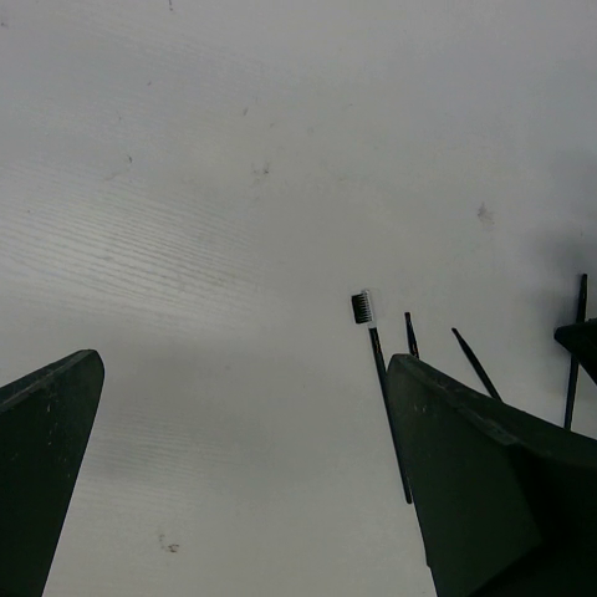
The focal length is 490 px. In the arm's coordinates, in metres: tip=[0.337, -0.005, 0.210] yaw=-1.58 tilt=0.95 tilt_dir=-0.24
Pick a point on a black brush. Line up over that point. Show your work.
Black brush: pixel (362, 304)
Going straight down, the gripper lands at: (169, 339)
Gap right in the picture: about 0.145 m
Gap up in the picture: about 0.026 m
Picture right, in the arm's axes = (cos(yaw), sin(yaw)) = (cos(-1.58), sin(-1.58)) = (-0.009, -1.000)
Picture up, in the arm's axes = (-sin(yaw), cos(yaw)) = (1.000, -0.009)
Move = gap right * picture right + gap up * picture up = 0.145 * (-0.009, -1.000) + 0.026 * (1.000, -0.009) = (0.025, -0.145) m
New position = tip + move = (0.337, -0.005) + (0.025, -0.145) = (0.362, -0.150) m
Length of the move = sqrt(0.025^2 + (-0.145)^2) = 0.147 m
Lined up to begin with (within 0.02 m)? 0.147 >= 0.02, so no
